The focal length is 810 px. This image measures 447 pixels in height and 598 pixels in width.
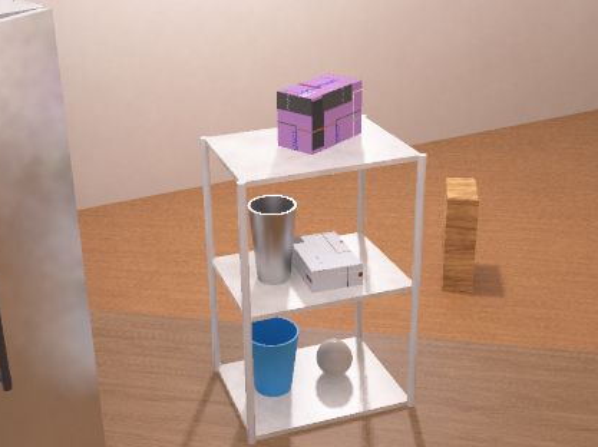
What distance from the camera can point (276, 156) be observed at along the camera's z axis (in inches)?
42.81

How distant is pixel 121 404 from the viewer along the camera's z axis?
49.22 inches

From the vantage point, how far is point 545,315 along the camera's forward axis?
284.9 cm

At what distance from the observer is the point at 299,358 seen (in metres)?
1.350

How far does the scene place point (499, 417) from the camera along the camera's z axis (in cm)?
123.6

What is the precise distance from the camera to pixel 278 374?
1.237m

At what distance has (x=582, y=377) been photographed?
1.325m

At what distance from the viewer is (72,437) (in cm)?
106.5

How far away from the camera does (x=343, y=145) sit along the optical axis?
1124 mm
